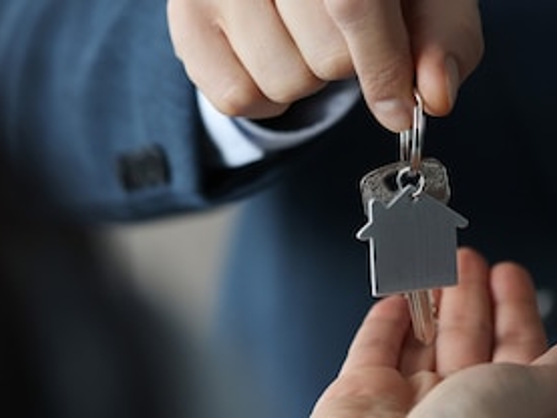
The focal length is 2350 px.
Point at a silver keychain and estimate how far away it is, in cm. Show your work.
Pixel: (411, 228)
Edges: (417, 97), (419, 340)
Size in the image = √((419 − 417)² + (340 − 97)²) = 243 px
Actual size ≈ 7.7 cm
Distance from the camera = focal length × actual size / size in the image = 2350 × 7.7 / 243 = 74.5 cm
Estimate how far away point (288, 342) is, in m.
1.097
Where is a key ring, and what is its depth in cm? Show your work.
Pixel: (413, 139)
Edges: (413, 173), (419, 93)
Size in the image = √((419 − 413)² + (173 − 93)²) = 80 px
Actual size ≈ 2.6 cm
Distance from the camera = focal length × actual size / size in the image = 2350 × 2.6 / 80 = 76.4 cm
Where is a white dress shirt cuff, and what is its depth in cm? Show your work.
Pixel: (280, 127)
Edges: (214, 141), (358, 97)
Size in the image = √((358 − 214)² + (141 − 97)²) = 151 px
Actual size ≈ 6.0 cm
Distance from the camera = focal length × actual size / size in the image = 2350 × 6.0 / 151 = 93.4 cm
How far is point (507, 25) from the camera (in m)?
1.020
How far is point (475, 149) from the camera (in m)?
1.033
